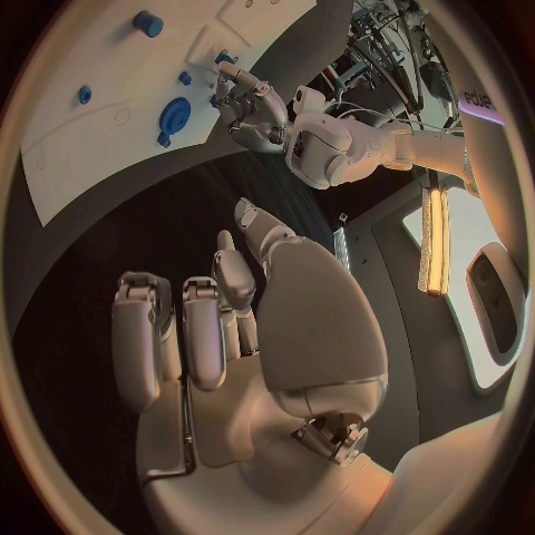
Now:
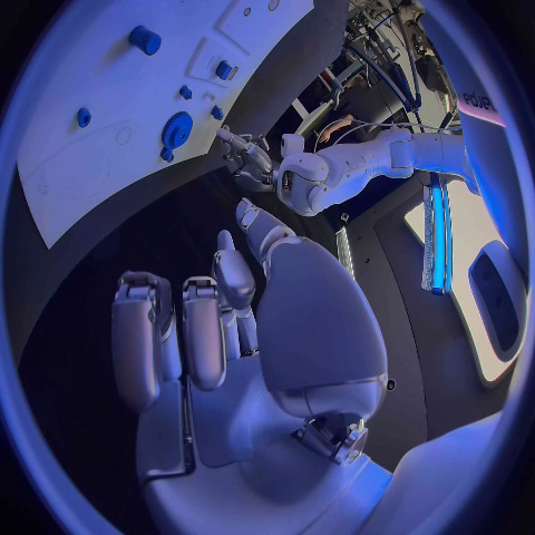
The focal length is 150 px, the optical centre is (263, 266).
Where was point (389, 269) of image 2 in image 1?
[386, 271]
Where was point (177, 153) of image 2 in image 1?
[174, 139]
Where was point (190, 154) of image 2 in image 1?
[187, 141]
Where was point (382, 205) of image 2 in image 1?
[381, 208]
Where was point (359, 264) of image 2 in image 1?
[356, 265]
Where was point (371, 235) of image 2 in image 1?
[369, 237]
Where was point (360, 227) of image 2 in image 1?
[358, 229]
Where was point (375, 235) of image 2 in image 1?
[372, 237]
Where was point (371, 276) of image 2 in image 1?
[367, 278]
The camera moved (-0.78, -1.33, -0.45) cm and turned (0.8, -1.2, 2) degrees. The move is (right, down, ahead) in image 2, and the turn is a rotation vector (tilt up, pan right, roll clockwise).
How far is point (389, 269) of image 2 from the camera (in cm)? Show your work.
Same point in image 1: (386, 271)
Lens distortion: too large to triangulate
Estimated depth: about 151.4 cm
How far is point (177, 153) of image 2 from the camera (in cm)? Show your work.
Same point in image 1: (174, 139)
Lens distortion: too large to triangulate
Estimated depth: about 26.0 cm
